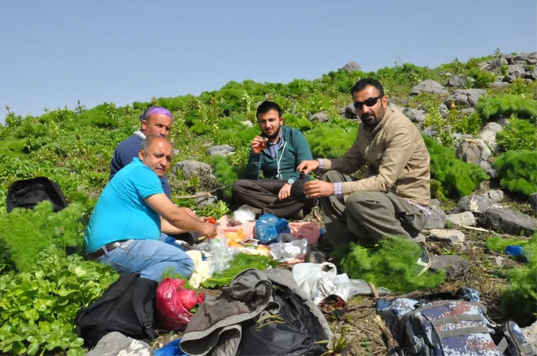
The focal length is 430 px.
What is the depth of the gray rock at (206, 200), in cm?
695.3
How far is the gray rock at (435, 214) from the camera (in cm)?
550.8
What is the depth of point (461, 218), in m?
5.61
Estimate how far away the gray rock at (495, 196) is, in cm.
635.9
